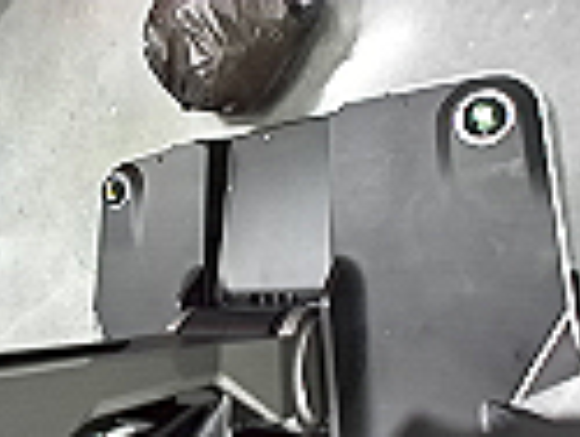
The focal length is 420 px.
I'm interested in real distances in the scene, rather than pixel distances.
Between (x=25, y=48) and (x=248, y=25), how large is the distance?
95.7 centimetres

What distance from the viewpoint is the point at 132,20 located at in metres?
1.07

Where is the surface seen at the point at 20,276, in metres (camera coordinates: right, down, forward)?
(-0.816, 0.177, 1.289)

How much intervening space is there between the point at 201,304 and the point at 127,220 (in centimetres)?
20.2

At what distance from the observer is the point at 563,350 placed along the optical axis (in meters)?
0.38

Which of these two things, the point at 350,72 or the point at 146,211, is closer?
the point at 146,211

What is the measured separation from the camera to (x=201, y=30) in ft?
2.30

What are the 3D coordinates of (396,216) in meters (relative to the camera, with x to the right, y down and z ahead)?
(0.115, -0.002, 0.449)

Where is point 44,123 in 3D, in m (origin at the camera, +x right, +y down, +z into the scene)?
(-0.717, -0.279, 1.239)

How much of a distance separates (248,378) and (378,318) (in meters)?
0.15

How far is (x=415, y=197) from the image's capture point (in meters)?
0.44

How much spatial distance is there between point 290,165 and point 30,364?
1.378 feet

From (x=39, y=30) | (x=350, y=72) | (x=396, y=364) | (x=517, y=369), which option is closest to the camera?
(x=517, y=369)

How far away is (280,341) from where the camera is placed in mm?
392

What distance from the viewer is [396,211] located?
450 mm

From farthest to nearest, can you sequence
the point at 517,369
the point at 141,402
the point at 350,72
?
the point at 350,72 > the point at 517,369 > the point at 141,402

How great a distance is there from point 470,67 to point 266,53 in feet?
1.15

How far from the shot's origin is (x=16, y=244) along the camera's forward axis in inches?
51.23

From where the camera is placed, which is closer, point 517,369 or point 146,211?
point 517,369

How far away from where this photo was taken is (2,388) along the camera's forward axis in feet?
0.64

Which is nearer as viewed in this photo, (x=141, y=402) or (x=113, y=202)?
(x=141, y=402)

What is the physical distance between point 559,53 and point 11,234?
147.7 centimetres

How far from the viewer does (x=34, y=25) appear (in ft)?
4.15
